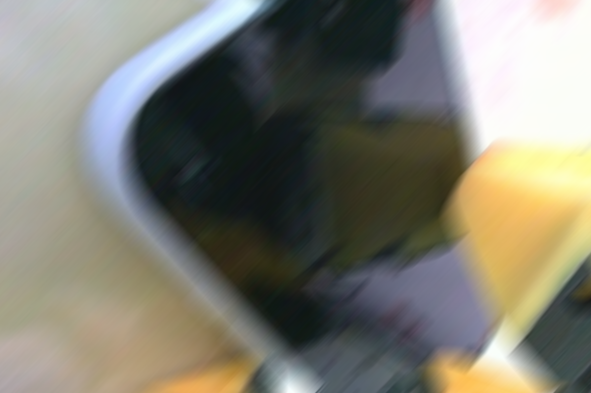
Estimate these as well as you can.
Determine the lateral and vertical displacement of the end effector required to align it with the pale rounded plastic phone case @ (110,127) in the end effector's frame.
left: 31 mm and up: 55 mm
